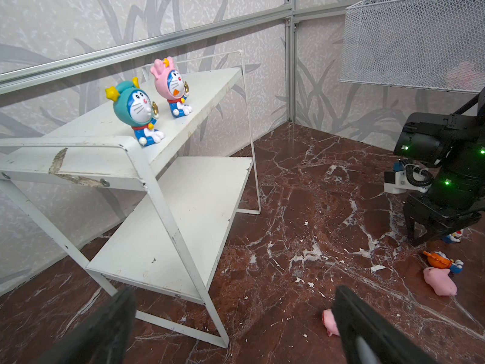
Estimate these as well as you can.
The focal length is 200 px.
<question>To swap the teal-hatted figurine seen at (135, 110) and the pink-hatted figurine seen at (436, 277), which way should someone at the camera slide the teal-hatted figurine seen at (135, 110), right or left?</question>
<answer>right</answer>
<question>Measuring how far the teal-hatted figurine seen at (135, 110) is from the pink-hatted figurine seen at (436, 277), with the tape's end hooked on the teal-hatted figurine seen at (135, 110), which way does the tape run across the photo: right or left?</question>
<answer>right</answer>
<question>If this were one lens of a stereo pair, which would show the smaller disparity between left and right images: the teal-hatted figurine seen at (135, 110) or the pink-hatted figurine seen at (436, 277)?</question>
<answer>the pink-hatted figurine</answer>
